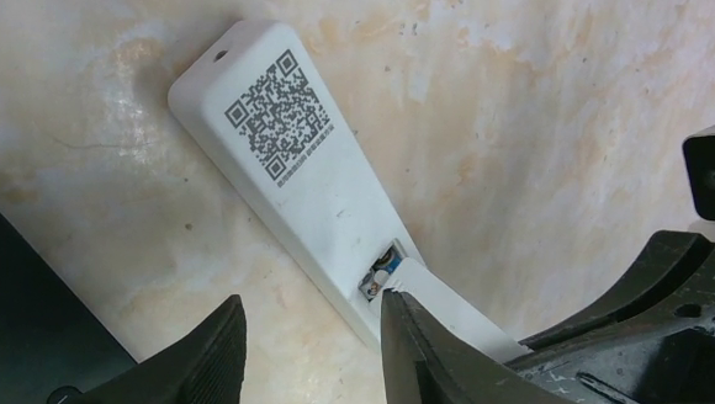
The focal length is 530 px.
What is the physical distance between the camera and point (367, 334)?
0.21m

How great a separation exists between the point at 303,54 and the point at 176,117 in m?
0.04

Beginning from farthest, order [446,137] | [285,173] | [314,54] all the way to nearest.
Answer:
1. [446,137]
2. [314,54]
3. [285,173]

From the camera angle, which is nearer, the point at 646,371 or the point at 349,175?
the point at 349,175

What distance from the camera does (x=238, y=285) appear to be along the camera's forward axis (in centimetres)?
17.5

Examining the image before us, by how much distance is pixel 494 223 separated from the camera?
0.935 feet

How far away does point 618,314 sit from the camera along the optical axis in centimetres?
20.8

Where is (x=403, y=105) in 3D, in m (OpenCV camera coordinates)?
(0.017, -0.037, 0.210)

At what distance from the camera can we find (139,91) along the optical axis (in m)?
0.14

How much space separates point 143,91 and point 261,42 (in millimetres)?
34

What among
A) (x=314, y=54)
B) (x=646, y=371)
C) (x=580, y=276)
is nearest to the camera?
(x=314, y=54)

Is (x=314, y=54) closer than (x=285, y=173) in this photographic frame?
No

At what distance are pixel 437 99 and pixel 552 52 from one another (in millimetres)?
92

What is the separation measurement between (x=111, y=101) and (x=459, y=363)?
0.10 m

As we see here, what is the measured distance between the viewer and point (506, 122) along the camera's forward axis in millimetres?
265

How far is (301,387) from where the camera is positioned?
0.21 metres

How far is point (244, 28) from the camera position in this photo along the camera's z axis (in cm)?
14.3

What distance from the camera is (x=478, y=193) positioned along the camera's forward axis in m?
0.27

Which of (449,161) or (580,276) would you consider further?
(580,276)

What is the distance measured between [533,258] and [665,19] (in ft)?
0.61

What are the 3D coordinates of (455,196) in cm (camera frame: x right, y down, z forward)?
(4.5, -0.2, 25.2)

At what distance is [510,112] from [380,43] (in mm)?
99

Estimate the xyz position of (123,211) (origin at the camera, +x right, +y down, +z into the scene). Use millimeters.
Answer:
(-64, 2, 141)
